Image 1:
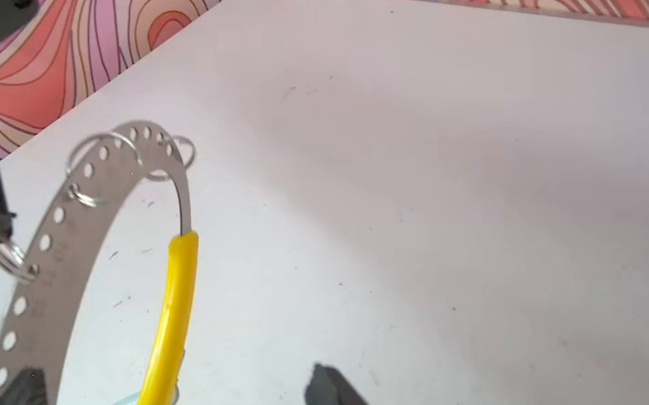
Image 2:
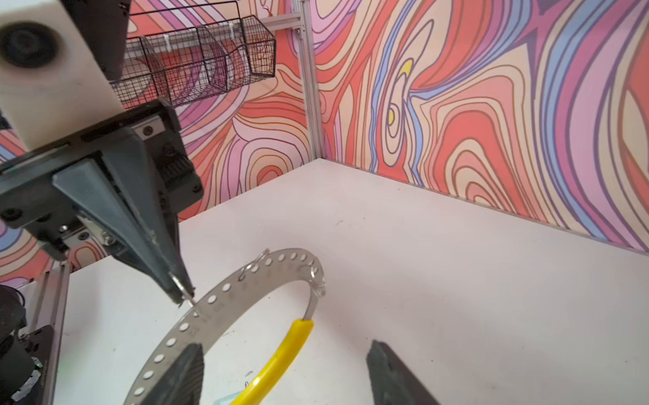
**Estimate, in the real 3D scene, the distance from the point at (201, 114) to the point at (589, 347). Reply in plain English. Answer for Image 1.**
39.9 cm

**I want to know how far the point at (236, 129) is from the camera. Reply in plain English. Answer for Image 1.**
Looks like 51.5 cm.

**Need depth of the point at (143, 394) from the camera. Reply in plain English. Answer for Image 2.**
The camera is 10.3 cm from the point at (143, 394).

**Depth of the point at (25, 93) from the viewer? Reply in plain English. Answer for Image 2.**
Roughly 9.1 cm.

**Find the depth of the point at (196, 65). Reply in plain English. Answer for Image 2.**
Looks like 60.5 cm.

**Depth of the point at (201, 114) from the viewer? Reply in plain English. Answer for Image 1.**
Estimated at 55.1 cm.

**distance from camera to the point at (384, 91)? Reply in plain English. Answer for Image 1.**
Maybe 51.1 cm.

